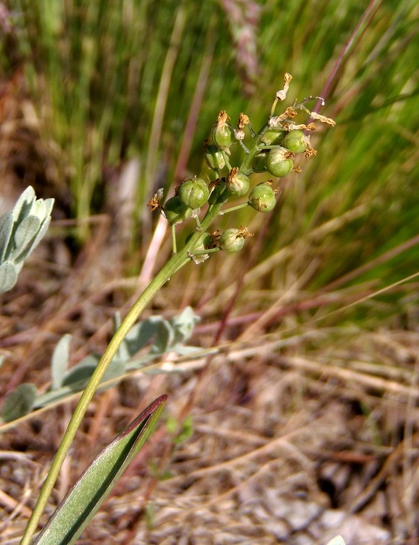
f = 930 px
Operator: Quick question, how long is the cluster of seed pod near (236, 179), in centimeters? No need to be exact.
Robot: 4 cm
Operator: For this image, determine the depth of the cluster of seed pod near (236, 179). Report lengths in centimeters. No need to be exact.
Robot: 19 cm
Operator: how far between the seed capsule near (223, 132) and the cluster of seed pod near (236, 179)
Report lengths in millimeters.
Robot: 13 mm
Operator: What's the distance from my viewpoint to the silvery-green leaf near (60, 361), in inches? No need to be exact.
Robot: 10 in
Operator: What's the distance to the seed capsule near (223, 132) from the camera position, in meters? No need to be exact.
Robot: 0.20 m
